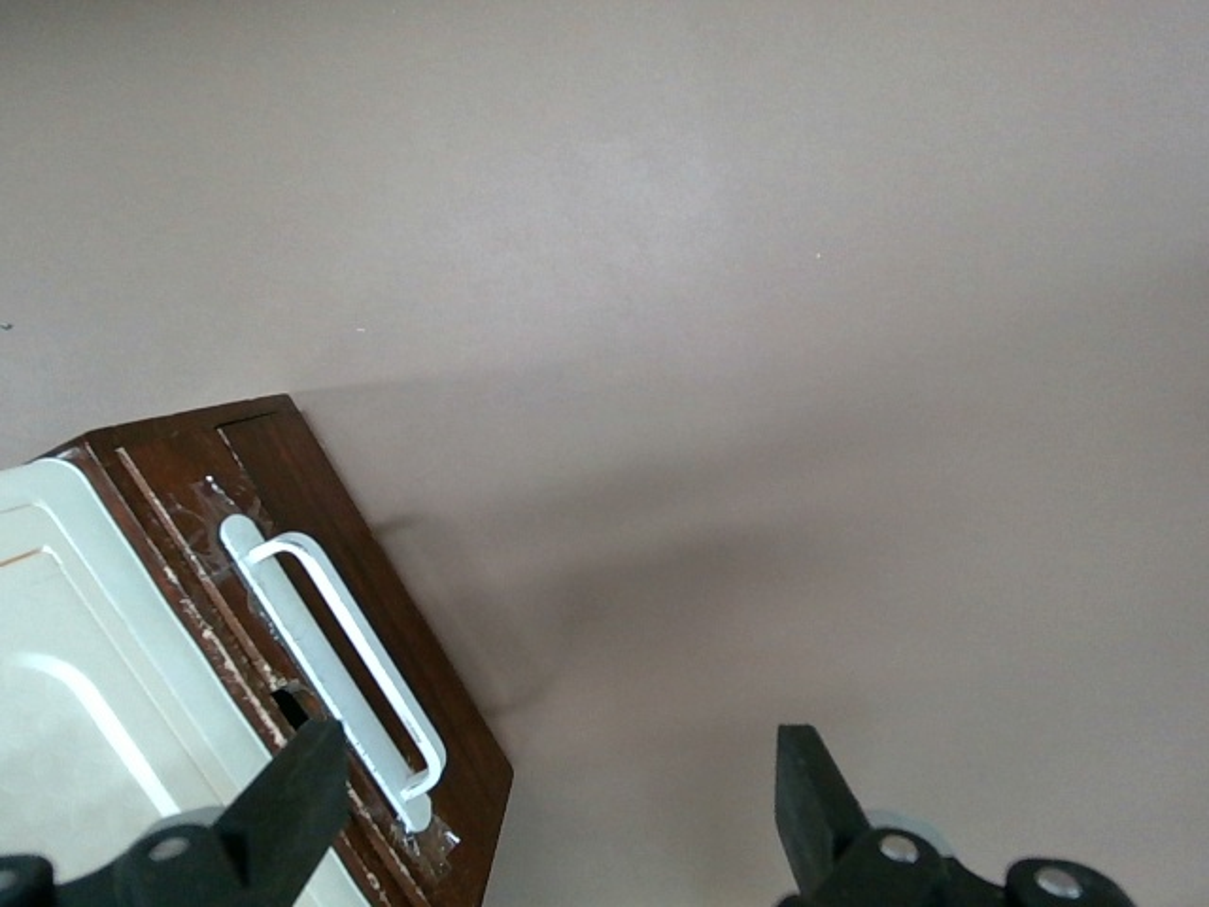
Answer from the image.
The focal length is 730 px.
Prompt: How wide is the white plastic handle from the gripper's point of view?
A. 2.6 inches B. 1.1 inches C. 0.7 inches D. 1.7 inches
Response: D. 1.7 inches

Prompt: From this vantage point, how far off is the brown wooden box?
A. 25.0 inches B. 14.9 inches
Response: B. 14.9 inches

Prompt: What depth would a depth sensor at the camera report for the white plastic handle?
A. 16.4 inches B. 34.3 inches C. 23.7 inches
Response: A. 16.4 inches

